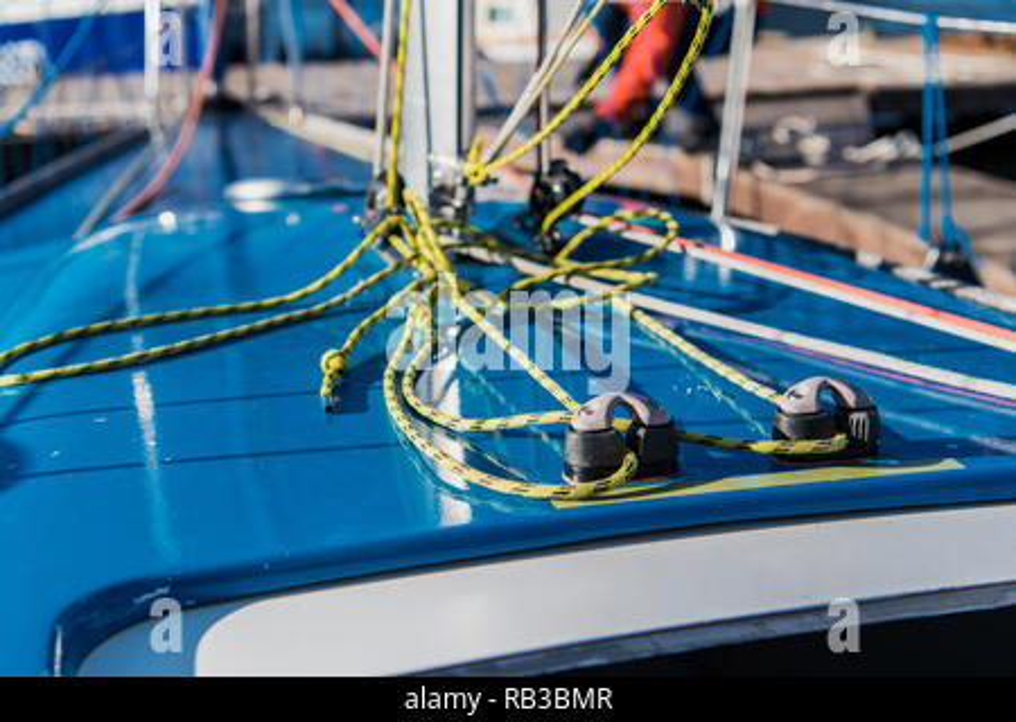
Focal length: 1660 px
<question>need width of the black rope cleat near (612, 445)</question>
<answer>63 millimeters</answer>
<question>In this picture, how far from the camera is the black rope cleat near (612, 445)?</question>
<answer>939 millimeters</answer>
